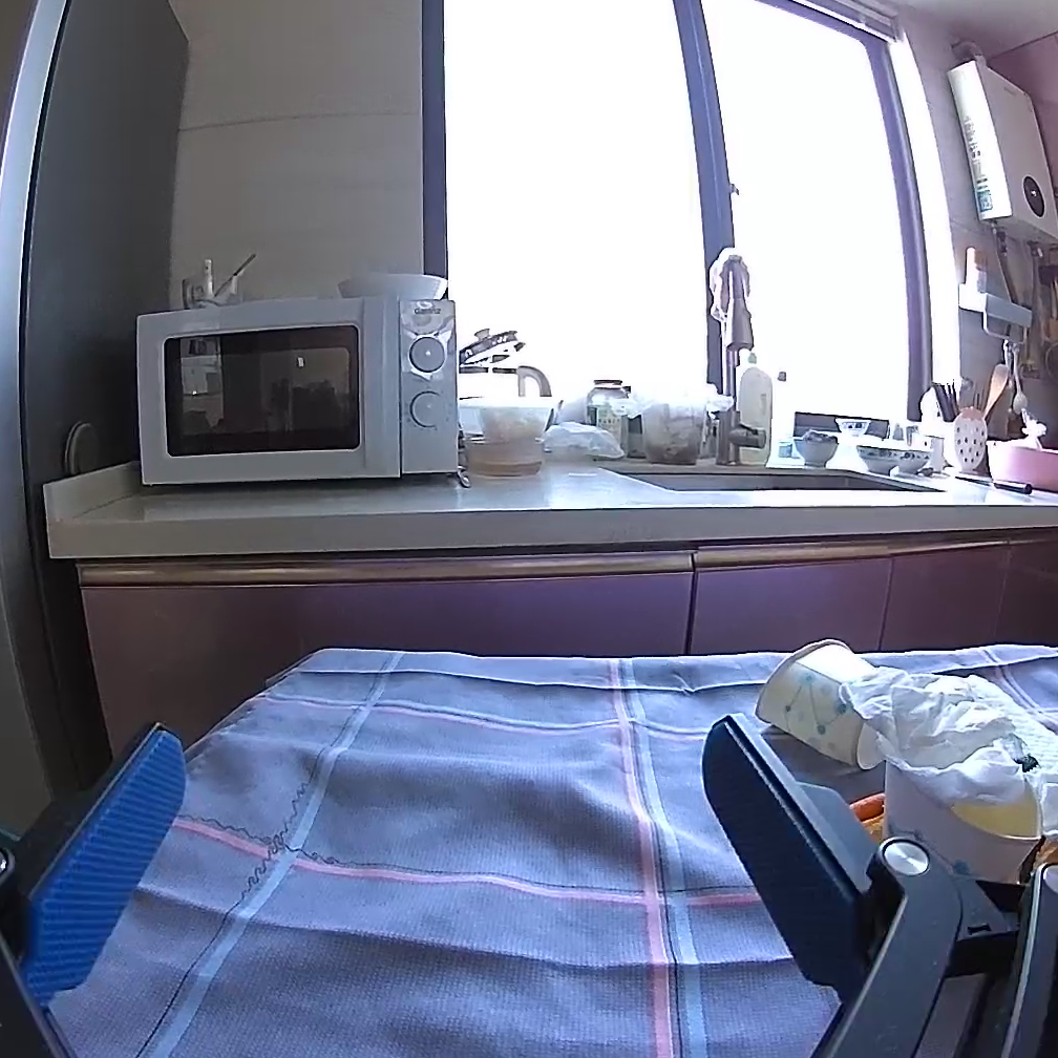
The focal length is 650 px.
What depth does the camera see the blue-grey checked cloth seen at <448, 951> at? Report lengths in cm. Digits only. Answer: 20.5
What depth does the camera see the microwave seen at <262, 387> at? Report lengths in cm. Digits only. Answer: 83.5
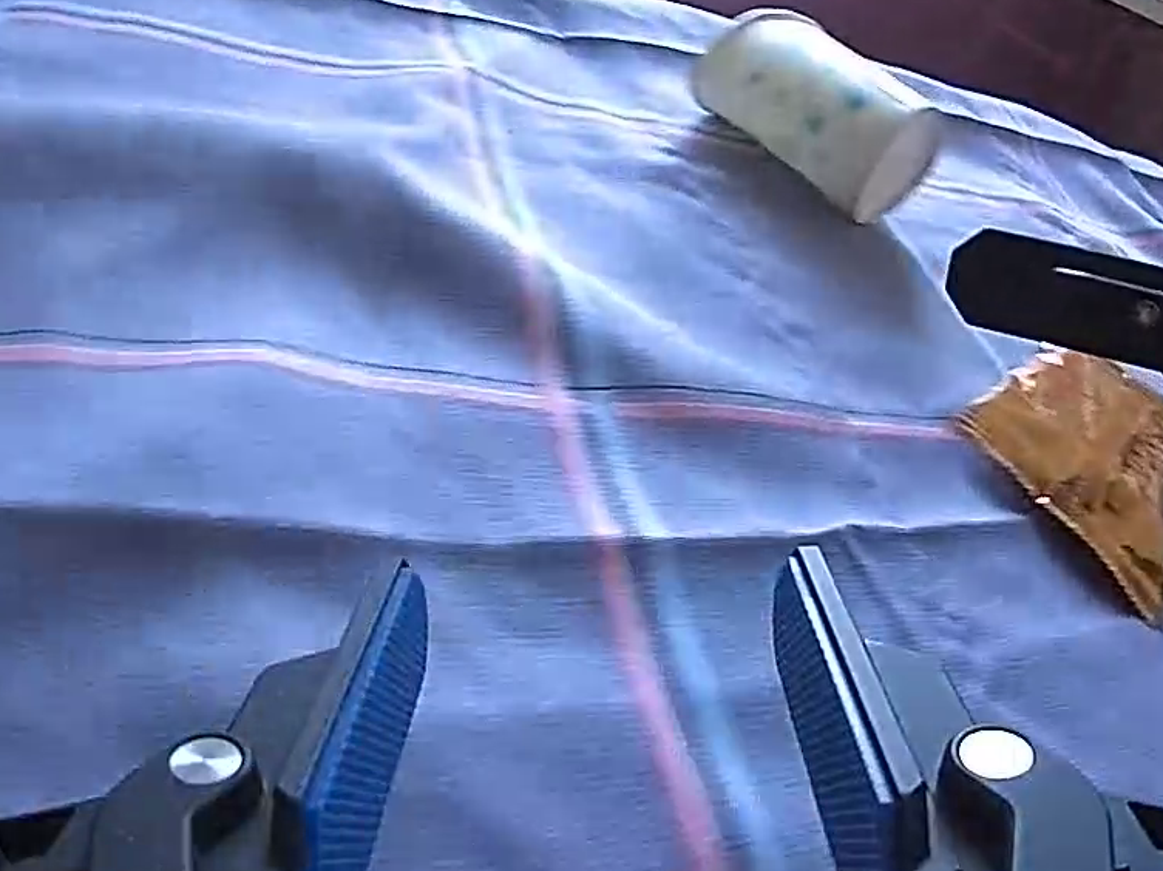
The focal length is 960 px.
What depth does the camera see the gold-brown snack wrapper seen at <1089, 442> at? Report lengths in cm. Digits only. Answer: 26.6
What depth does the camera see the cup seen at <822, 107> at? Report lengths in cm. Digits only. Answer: 32.8
